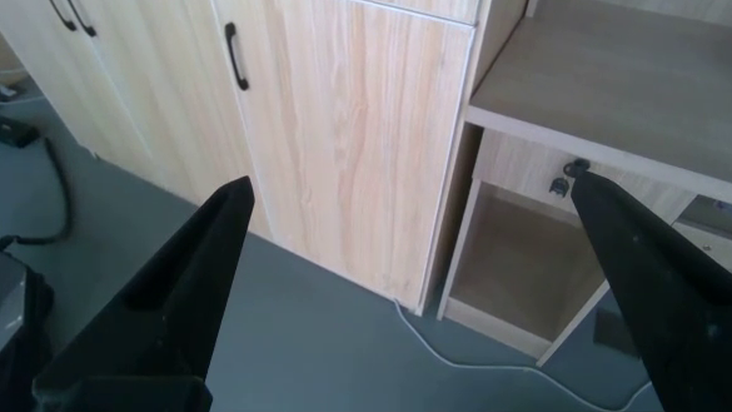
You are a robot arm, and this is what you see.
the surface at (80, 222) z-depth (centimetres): 127.3
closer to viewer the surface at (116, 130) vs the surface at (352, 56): surface at (352, 56)
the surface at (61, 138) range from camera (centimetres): 147.9
